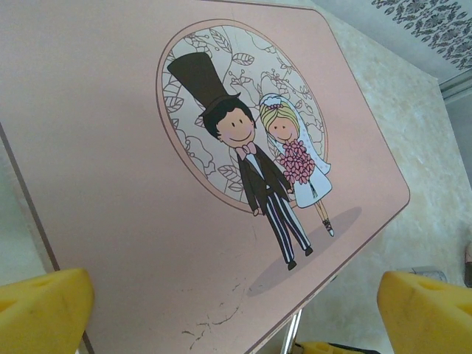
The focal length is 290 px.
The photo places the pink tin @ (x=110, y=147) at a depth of 4.5 inches.
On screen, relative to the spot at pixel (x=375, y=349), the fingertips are higher.
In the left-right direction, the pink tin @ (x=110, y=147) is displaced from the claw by 1.9 inches left.
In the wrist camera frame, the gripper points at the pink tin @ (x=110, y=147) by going up.
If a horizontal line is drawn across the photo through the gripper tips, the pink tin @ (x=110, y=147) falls above it.
